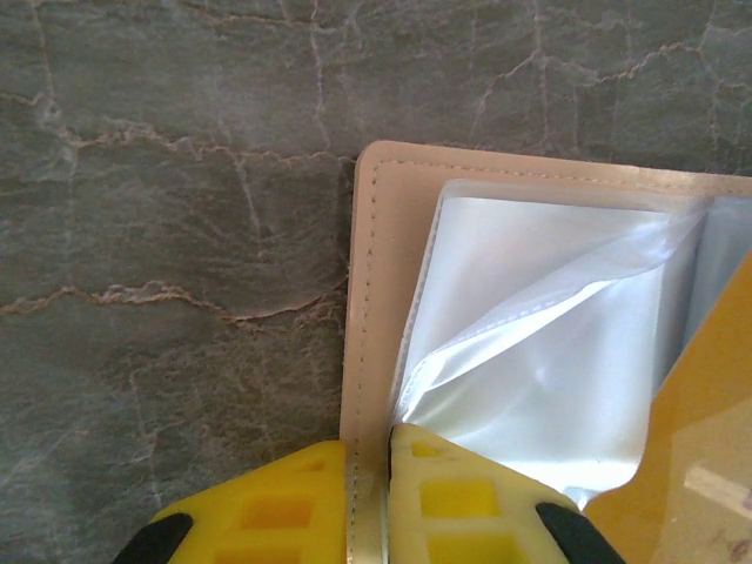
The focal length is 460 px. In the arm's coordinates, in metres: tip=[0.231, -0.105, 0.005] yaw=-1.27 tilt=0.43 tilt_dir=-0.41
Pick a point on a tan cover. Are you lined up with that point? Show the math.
Tan cover: pixel (401, 176)
Spot straight below the gripper: (375, 452)
Error right in the image ≈ 0.006 m
Error up in the image ≈ 0.056 m
Image right, in the arm's axes = (cos(yaw), sin(yaw)) = (cos(-1.27), sin(-1.27)) = (0.296, -0.955)
Image up, in the arm's axes = (-sin(yaw), cos(yaw)) = (0.955, 0.296)
Move = error right × image right + error up × image up = 0.006 × (0.296, -0.955) + 0.056 × (0.955, 0.296) = (0.055, 0.011) m
Target = tip + move = (0.231, -0.105) + (0.055, 0.011) = (0.286, -0.094) m
Distance to move = √(0.055² + 0.011²) = 0.056 m
Lined up (within 0.02 m)? 0.056 ≥ 0.02, so no
